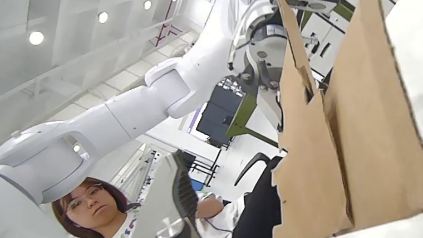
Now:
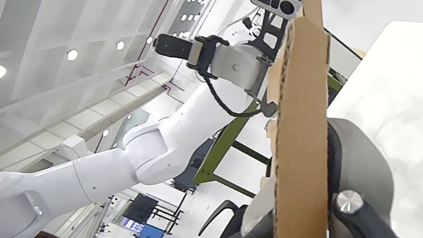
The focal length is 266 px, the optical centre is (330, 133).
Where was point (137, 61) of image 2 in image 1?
[164, 20]
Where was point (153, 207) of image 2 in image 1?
[192, 161]
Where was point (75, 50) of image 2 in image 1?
[105, 12]
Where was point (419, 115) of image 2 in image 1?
out of view
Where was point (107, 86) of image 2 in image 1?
[139, 46]
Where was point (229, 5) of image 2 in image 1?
out of view
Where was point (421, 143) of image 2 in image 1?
out of view
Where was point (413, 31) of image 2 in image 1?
out of view
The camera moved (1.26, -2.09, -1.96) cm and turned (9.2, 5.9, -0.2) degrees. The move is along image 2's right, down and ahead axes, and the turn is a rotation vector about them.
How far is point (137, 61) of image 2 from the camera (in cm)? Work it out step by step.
Match in image 1: (164, 20)
Lens distortion: too large to triangulate
Depth by eye ≈ 591.0 cm
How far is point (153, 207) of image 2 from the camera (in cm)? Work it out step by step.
Match in image 1: (192, 161)
Lens distortion: too large to triangulate
Depth by eye ≈ 423.3 cm
